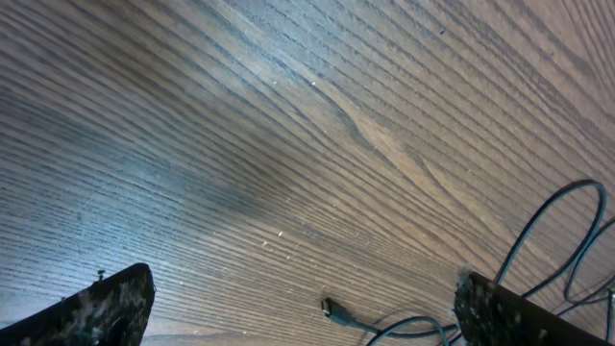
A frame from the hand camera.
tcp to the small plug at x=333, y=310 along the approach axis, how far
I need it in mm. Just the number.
91
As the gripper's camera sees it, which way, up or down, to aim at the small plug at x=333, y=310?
down
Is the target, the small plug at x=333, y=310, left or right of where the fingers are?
right
